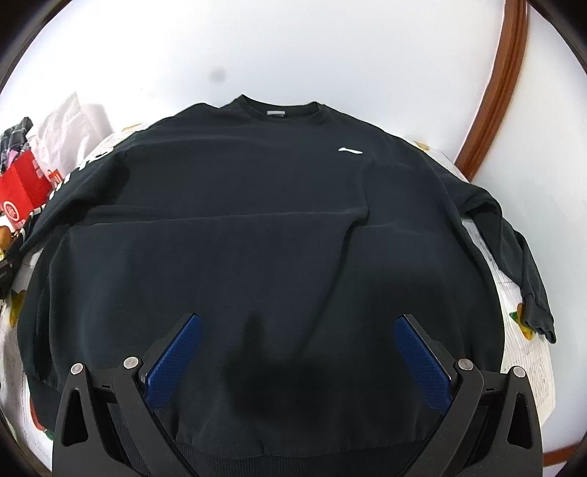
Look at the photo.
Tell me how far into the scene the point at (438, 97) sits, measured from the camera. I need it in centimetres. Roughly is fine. 39 cm
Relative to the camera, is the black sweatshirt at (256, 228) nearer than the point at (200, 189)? yes
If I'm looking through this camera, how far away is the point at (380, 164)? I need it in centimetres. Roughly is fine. 34 cm
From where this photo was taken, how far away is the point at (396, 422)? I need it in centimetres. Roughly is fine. 12 cm
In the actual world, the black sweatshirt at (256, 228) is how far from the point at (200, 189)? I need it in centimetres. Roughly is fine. 11 cm
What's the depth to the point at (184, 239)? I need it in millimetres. 194 mm
